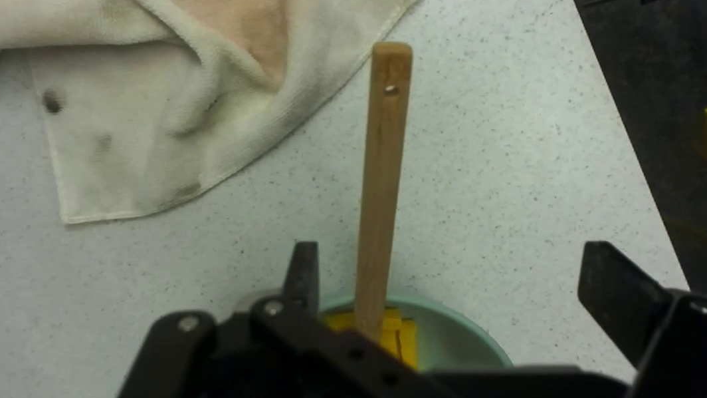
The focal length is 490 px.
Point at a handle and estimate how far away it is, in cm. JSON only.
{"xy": [391, 54], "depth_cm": 14.8}
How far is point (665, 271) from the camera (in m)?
0.34
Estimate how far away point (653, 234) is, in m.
0.33
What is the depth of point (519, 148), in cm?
31.9
